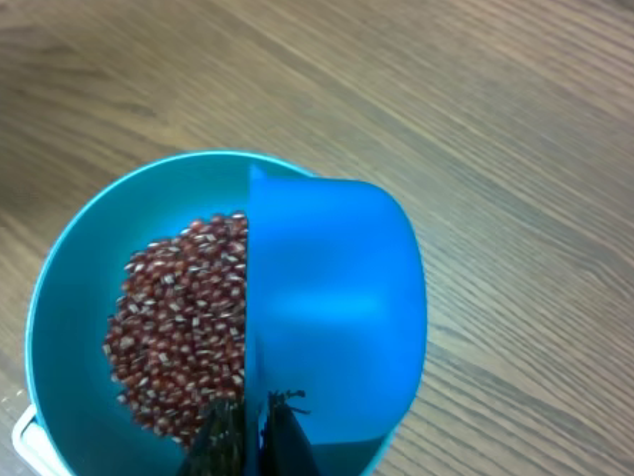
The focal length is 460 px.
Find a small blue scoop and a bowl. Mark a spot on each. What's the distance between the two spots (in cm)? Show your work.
Small blue scoop: pixel (334, 340), depth ≈ 11.2 cm
Bowl: pixel (122, 462), depth ≈ 21.5 cm
Difference across the image ≈ 11.3 cm
Depth difference = 21.5 - 11.2 = 10.3 cm
Distance = √(difference across the image² + depth difference²) = √(11.3² + 10.3²) = 15.3 cm
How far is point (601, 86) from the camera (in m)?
0.310
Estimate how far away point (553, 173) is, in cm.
30.3
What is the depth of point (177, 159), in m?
0.209
